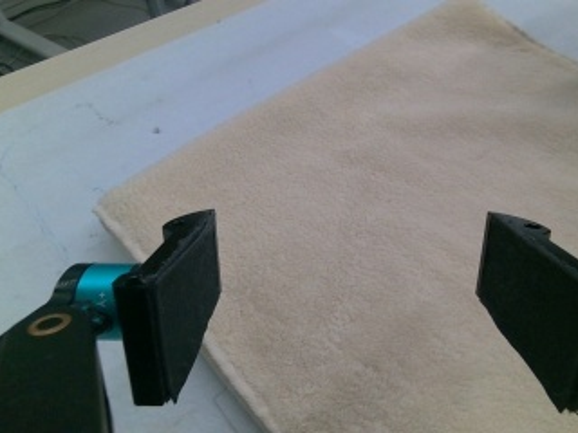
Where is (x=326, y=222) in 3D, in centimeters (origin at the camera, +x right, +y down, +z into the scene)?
(2.2, 0.4, 22.6)

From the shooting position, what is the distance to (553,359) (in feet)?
0.238

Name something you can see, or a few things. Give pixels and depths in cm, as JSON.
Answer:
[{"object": "towel", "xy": [432, 181], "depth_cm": 24.0}, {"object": "sheet", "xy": [322, 202], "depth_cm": 23.3}]

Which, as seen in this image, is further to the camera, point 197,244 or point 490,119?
point 490,119

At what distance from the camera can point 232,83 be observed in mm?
309

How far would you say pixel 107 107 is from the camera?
0.972 ft

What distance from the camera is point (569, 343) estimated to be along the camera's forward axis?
69mm

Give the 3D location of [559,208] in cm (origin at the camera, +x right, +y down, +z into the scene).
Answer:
(16.4, -0.5, 22.8)

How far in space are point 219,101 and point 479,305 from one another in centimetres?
22.4

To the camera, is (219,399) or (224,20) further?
(224,20)

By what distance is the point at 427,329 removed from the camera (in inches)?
7.50

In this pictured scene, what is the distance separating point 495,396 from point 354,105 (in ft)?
0.637

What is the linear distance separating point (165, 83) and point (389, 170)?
18.9cm

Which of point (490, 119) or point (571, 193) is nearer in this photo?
point (571, 193)

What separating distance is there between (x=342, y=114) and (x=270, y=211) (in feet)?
0.298

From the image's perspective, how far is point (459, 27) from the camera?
12.62 inches

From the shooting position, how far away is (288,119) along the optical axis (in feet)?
0.864

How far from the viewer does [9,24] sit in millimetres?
1385
